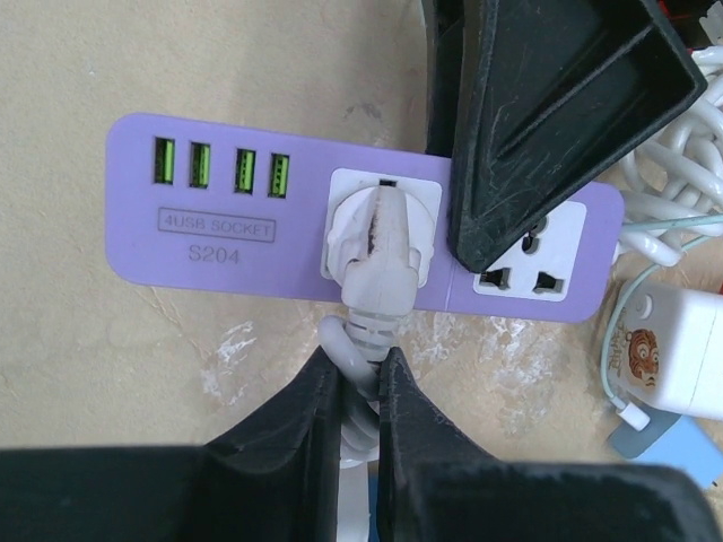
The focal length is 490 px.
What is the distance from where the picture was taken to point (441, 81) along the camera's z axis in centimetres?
16.2

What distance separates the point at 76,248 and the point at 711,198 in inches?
11.30

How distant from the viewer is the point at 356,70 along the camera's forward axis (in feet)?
0.798

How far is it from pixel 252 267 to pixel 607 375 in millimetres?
204

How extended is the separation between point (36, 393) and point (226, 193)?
0.198 metres

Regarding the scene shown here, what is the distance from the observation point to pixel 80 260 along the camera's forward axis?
0.831 feet

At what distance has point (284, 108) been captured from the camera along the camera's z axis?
0.804ft

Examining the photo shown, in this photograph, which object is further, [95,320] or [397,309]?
[95,320]

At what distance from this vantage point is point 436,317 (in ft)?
0.851

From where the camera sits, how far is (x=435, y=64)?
16.2 cm

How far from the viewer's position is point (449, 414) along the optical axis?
0.874 ft

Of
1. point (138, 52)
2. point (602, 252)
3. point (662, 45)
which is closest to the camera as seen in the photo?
point (662, 45)

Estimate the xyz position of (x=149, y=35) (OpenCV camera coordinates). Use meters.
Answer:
(-0.102, -0.114, 0.240)

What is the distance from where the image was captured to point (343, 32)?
241mm

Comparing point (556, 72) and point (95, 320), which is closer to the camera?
point (556, 72)

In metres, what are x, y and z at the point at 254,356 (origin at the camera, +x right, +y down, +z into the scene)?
(-0.056, 0.045, 0.261)

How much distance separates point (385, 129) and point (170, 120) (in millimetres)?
132

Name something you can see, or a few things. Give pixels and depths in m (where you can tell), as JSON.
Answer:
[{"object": "coiled white cable", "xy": [695, 148]}, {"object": "purple power strip", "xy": [231, 219], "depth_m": 0.143}, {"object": "blue adaptor", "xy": [678, 448], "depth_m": 0.241}, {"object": "white plug", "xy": [379, 243], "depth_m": 0.125}, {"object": "white cube socket", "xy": [699, 351], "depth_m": 0.204}]
